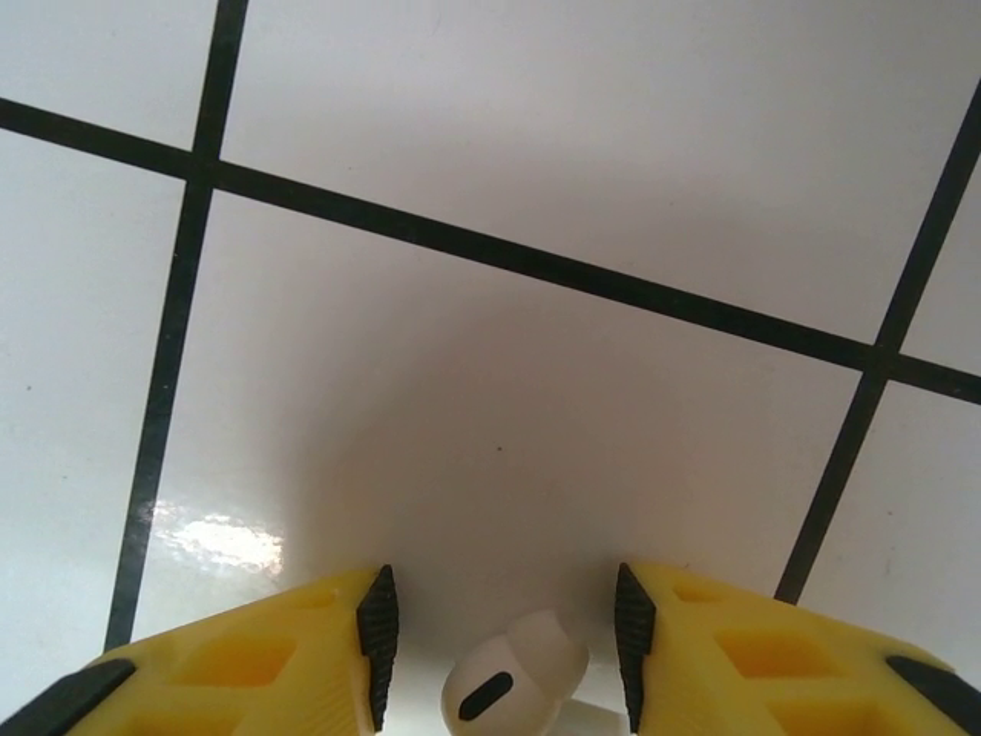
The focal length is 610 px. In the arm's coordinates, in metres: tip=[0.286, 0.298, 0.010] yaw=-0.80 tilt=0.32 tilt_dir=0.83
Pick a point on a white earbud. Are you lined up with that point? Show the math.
White earbud: pixel (514, 683)
Going straight down, the gripper lands at: (503, 594)
Error right in the picture ≈ 0.002 m
Error up in the picture ≈ -0.010 m
Picture right, in the arm's axes = (cos(yaw), sin(yaw)) = (cos(-0.80), sin(-0.80)) = (0.697, -0.717)
Picture up, in the arm's axes = (-sin(yaw), cos(yaw)) = (0.717, 0.697)
Move = error right · picture right + error up · picture up = 0.002 · (0.697, -0.717) + (-0.010) · (0.717, 0.697) = (-0.006, -0.008) m
Goal = tip + move = (0.286, 0.298) + (-0.006, -0.008) = (0.280, 0.290) m
Length of the move = √((-0.006)² + (-0.008)²) = 0.010 m
Lined up (within 0.02 m)? 0.010 < 0.02, so yes
